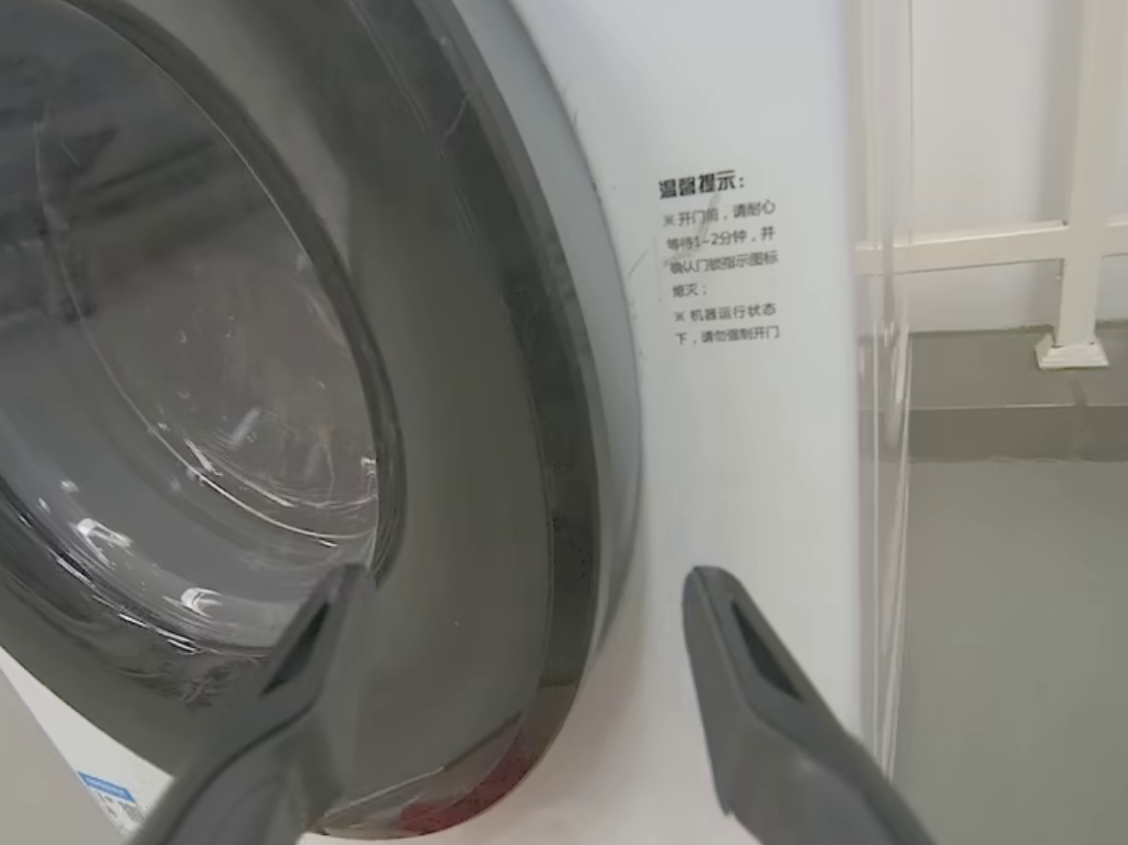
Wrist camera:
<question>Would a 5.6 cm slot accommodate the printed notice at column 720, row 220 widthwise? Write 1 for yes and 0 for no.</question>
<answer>1</answer>
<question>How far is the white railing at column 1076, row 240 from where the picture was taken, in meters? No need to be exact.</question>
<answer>about 0.91 m</answer>
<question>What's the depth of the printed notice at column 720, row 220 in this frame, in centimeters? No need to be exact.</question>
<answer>about 22 cm</answer>
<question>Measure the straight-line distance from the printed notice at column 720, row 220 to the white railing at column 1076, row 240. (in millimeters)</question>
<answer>about 941 mm</answer>
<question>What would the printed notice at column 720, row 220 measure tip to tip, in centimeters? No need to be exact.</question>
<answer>about 5 cm</answer>
